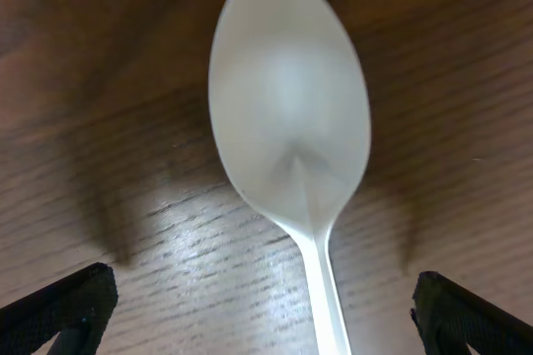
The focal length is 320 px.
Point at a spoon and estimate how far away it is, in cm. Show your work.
Position in the image: (290, 116)
Opposite edges: (229, 177), (360, 177)
Size in the image = 360 - 229 = 131 px
Physical size ≈ 3.7 cm
Distance from the camera = focal length × physical size / size in the image = 320 × 3.7 / 131 = 9.0 cm
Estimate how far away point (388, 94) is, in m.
0.084
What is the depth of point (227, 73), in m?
0.080
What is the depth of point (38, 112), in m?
0.086
